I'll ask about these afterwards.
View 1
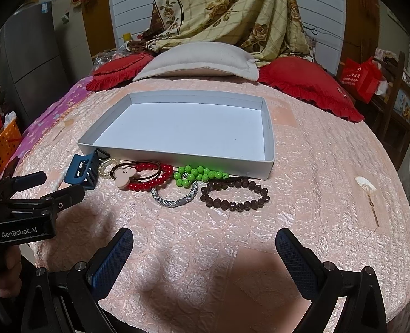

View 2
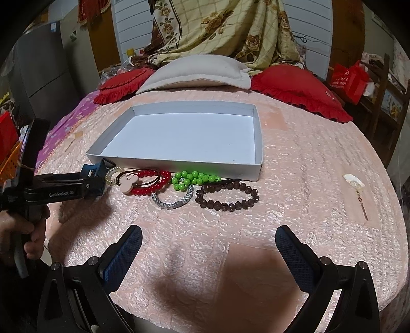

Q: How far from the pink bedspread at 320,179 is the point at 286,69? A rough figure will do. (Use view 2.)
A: 499 mm
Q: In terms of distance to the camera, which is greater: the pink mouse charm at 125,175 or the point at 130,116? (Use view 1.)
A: the point at 130,116
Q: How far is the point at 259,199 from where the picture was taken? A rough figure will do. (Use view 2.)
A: 206 mm
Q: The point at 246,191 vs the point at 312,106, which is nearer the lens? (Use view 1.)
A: the point at 246,191
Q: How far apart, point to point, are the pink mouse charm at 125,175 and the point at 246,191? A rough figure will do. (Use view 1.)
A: 164 mm
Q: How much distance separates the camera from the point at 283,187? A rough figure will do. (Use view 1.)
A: 211 mm
